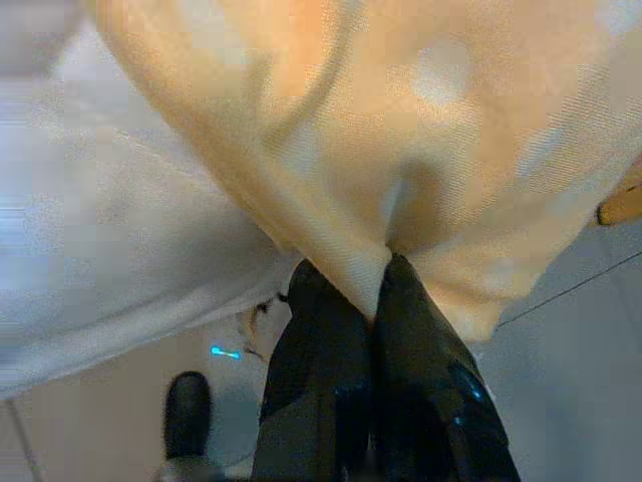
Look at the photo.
1. What is the distance between the camera and the spot at (338, 57)?
approximately 2.5 inches
2. Less than 7 inches between the lens and the spot at (611, 81)? Write 1 for yes and 0 for no.
1
3. Less than 1 inch between the lens and the spot at (421, 203)? Write 1 for yes and 0 for no.
0
4. The spot at (506, 41) closer than 6 inches to the lens? Write 1 for yes and 0 for no.
1
5. Estimate depth: the spot at (421, 85).
approximately 2.8 inches
6. What is the depth value of the spot at (451, 185)?
approximately 3.0 inches
7. Depth estimate for the spot at (338, 70), please.
approximately 2.6 inches
